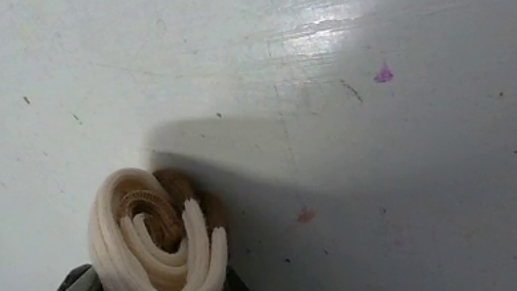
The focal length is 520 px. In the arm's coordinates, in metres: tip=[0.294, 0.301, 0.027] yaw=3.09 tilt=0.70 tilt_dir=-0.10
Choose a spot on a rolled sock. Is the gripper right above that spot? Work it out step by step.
Rolled sock: at (152, 247)
Where the gripper would land: (199, 241)
Offset right in the image ~ 0.003 m
Offset up in the image ~ 0.021 m
Image right, in the arm's axes = (cos(yaw), sin(yaw)) = (cos(3.09), sin(3.09)) = (-0.999, 0.052)
Image up, in the arm's axes = (-sin(yaw), cos(yaw)) = (-0.052, -0.999)
Move = offset right * image right + offset up * image up = 0.003 * (-0.999, 0.052) + 0.021 * (-0.052, -0.999) = (-0.004, -0.021) m
Goal = tip + move = (0.294, 0.301) + (-0.004, -0.021) = (0.290, 0.280) m
Distance to move = sqrt((-0.004)**2 + (-0.021)**2) = 0.021 m
Lined up (within 0.02 m)? 0.021 >= 0.02, so no
